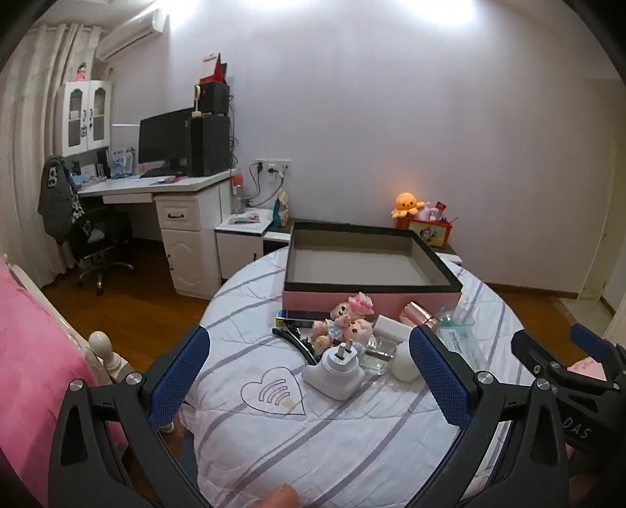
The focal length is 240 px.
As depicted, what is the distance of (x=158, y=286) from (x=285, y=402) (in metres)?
1.647

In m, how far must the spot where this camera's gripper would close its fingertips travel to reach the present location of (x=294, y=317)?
0.195

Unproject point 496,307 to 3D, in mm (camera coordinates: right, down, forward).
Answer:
(366, 98, 356)

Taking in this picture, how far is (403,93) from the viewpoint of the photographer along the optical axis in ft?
3.808

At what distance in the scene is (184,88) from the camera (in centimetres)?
129.0

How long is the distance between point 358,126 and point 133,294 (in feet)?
6.135

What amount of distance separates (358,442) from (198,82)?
1.983 m

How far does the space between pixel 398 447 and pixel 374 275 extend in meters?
0.313

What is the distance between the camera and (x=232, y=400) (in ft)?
0.682

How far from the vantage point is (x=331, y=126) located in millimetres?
1336

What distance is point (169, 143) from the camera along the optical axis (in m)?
1.339

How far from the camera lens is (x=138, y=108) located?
1376 mm

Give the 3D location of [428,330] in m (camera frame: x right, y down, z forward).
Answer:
(0.055, 0.033, 0.098)

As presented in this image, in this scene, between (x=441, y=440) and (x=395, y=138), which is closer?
(x=441, y=440)

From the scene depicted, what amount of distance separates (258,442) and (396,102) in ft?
5.365

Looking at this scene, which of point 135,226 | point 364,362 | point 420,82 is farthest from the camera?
point 135,226

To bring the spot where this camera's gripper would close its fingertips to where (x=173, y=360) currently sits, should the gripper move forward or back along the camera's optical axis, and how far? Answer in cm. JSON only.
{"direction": "back", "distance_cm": 5.5}

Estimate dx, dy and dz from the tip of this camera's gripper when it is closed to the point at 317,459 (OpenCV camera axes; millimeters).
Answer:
(9, 144, 27)

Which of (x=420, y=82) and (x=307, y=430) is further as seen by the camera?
(x=420, y=82)

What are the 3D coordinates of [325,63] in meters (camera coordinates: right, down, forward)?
(0.110, -1.205, 1.141)

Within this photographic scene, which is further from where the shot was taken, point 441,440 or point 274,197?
point 274,197

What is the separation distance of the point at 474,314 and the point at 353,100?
139.1 cm

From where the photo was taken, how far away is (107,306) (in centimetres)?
120.3

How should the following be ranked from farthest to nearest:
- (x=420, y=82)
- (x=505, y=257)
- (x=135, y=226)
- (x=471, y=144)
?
(x=135, y=226) → (x=505, y=257) → (x=471, y=144) → (x=420, y=82)

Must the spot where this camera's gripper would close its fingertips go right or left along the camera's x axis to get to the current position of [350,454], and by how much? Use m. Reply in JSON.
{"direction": "right", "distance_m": 0.039}

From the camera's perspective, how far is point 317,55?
1121 millimetres

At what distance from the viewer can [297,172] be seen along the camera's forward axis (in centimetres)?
150.6
